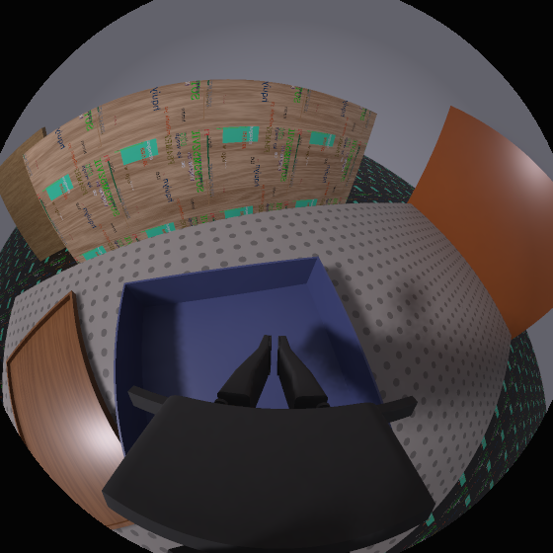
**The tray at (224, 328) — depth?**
16.8 cm

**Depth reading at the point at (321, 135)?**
46.3 cm

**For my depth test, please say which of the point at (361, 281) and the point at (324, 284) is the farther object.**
The point at (361, 281)

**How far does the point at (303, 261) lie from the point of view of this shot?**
17.6 cm

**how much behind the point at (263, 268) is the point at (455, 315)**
4.5 cm

